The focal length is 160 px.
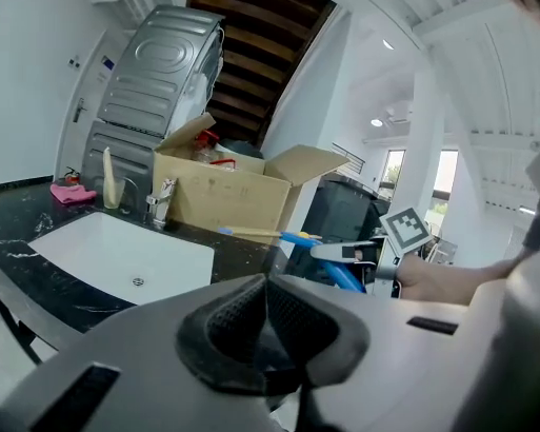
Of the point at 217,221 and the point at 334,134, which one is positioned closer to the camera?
the point at 217,221

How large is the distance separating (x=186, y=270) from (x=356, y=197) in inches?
45.84

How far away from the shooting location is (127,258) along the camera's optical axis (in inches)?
11.29

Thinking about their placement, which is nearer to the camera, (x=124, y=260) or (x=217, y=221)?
(x=124, y=260)

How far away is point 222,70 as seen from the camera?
4.486 feet

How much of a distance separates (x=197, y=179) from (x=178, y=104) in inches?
20.25

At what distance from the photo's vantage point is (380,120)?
5218 mm

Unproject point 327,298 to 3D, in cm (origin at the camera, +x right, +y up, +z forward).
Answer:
(3.1, -4.4, 7.9)

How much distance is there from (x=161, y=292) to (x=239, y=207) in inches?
15.18

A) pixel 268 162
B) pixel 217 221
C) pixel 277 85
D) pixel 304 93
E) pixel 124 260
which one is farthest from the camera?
pixel 277 85

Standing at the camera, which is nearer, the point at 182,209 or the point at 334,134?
the point at 182,209

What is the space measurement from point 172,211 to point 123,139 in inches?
21.33

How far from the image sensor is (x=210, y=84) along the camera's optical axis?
0.920 meters

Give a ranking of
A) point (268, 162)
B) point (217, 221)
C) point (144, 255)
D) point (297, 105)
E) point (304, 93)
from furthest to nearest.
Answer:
point (297, 105) → point (304, 93) → point (268, 162) → point (217, 221) → point (144, 255)

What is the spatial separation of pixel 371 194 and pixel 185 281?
4.129 feet

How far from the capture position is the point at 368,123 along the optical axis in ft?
18.726

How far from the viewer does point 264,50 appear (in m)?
1.079

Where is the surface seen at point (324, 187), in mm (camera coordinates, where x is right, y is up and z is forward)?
(394, 202, 1096)

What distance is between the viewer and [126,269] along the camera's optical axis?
0.259 m

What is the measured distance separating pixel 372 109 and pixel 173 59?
24.572ft

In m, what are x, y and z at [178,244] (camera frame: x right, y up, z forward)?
(-0.274, -0.093, 0.437)

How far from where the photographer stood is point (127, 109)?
0.534 meters

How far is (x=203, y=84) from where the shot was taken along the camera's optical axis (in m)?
0.745
